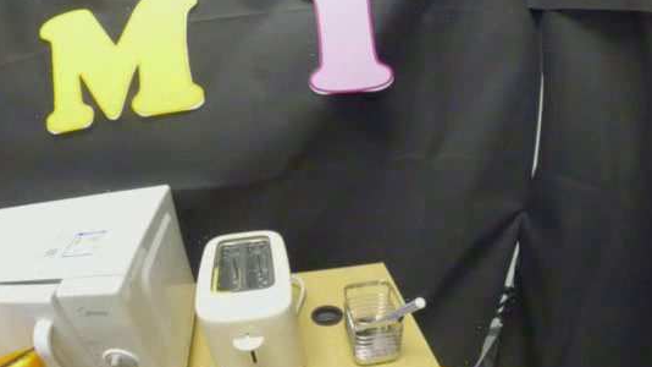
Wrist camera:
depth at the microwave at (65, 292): 31.4 centimeters.
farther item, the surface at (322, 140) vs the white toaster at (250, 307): The surface at (322, 140).
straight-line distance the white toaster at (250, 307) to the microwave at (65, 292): 21.2 centimeters.
